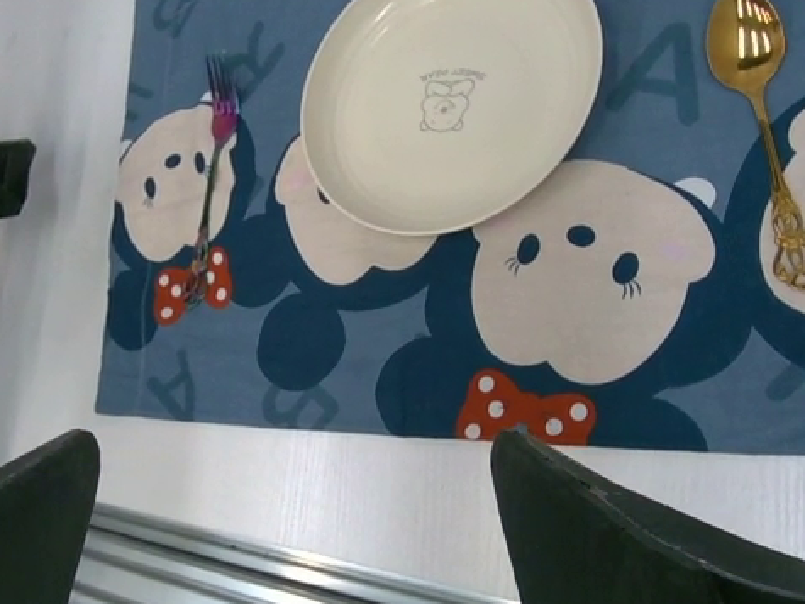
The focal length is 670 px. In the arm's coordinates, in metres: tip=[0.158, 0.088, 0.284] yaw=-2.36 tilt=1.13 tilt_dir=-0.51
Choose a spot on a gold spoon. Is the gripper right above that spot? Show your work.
Gold spoon: at (744, 36)
Where the gripper would land: (541, 457)
Gap right in the image ≈ 0.123 m
Gap up in the image ≈ 0.219 m
Image right, in the arm's axes = (cos(yaw), sin(yaw)) = (cos(-2.36), sin(-2.36)) = (-0.710, -0.704)
Image up, in the arm's axes = (-sin(yaw), cos(yaw)) = (0.704, -0.710)
Move = gap right * image right + gap up * image up = 0.123 * (-0.710, -0.704) + 0.219 * (0.704, -0.710) = (0.067, -0.242) m
New position = tip + move = (0.158, 0.088) + (0.067, -0.242) = (0.225, -0.154) m
Distance to move = sqrt(0.067^2 + (-0.242)^2) = 0.251 m
Lined up (within 0.02 m)? 0.251 >= 0.02, so no
